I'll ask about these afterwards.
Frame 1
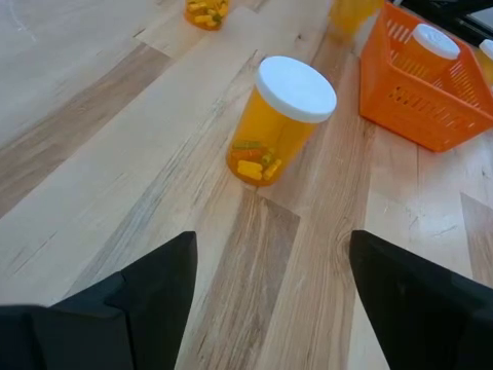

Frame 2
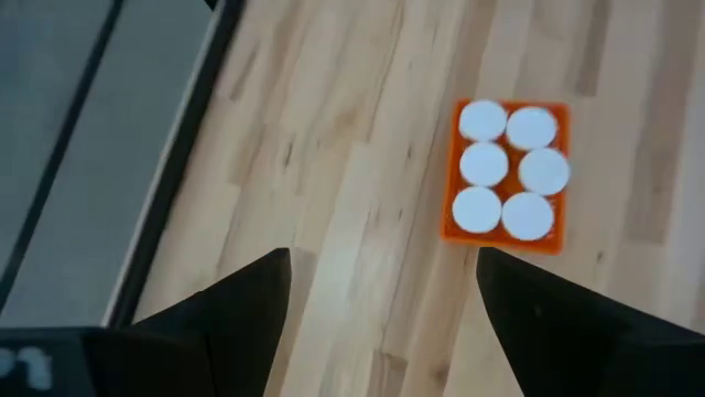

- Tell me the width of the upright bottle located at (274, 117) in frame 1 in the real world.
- 0.039m
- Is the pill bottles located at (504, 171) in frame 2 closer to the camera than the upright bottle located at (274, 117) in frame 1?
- no
